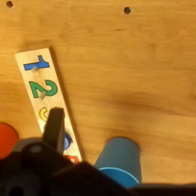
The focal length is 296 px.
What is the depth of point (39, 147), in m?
0.11
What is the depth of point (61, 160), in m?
0.11
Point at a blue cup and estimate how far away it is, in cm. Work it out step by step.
Pixel: (121, 158)
Endpoints: (104, 147), (141, 172)
Size in pixels = sqrt((141 - 104)^2 + (172 - 147)^2) = 45 px
Real size ≈ 6.4 cm
Distance = focal length * real size / size in pixels = 296 * 6.4 / 45 = 42.1 cm
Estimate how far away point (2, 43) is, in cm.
43.1
